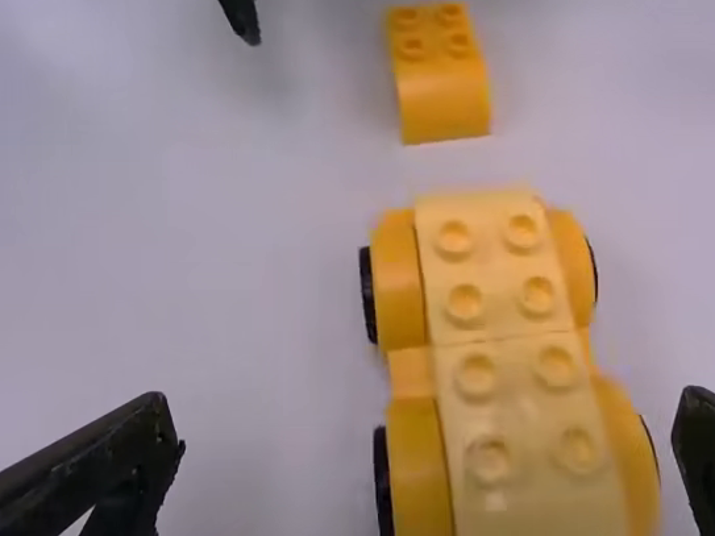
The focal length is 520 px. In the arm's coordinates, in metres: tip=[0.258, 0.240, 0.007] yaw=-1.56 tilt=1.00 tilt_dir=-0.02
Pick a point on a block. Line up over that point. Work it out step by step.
Block: at (440, 73)
Going straight down, the gripper lands at: (423, 435)
Error right in the image ~ 0.007 m
Error up in the image ~ 0.117 m
Image right, in the arm's axes = (cos(yaw), sin(yaw)) = (cos(-1.56), sin(-1.56)) = (0.011, -1.000)
Image up, in the arm's axes = (-sin(yaw), cos(yaw)) = (1.000, 0.011)
Move = error right * image right + error up * image up = 0.007 * (0.011, -1.000) + 0.117 * (1.000, 0.011) = (0.117, -0.006) m
New position = tip + move = (0.258, 0.240) + (0.117, -0.006) = (0.375, 0.234) m
Length of the move = sqrt(0.117**2 + (-0.006)**2) = 0.117 m
Lined up already (within 0.02 m)? 0.117 >= 0.02, so no
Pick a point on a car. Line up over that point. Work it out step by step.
Car: at (506, 358)
Going straight down, the gripper lands at: (423, 435)
Error right in the image ~ 0.017 m
Error up in the image ~ 0.014 m
Image right, in the arm's axes = (cos(yaw), sin(yaw)) = (cos(-1.56), sin(-1.56)) = (0.011, -1.000)
Image up, in the arm's axes = (-sin(yaw), cos(yaw)) = (1.000, 0.011)
Move = error right * image right + error up * image up = 0.017 * (0.011, -1.000) + 0.014 * (1.000, 0.011) = (0.014, -0.017) m
New position = tip + move = (0.258, 0.240) + (0.014, -0.017) = (0.272, 0.223) m
Length of the move = sqrt(0.014**2 + (-0.017)**2) = 0.022 m
Lined up already (within 0.02 m)? 0.022 >= 0.02, so no
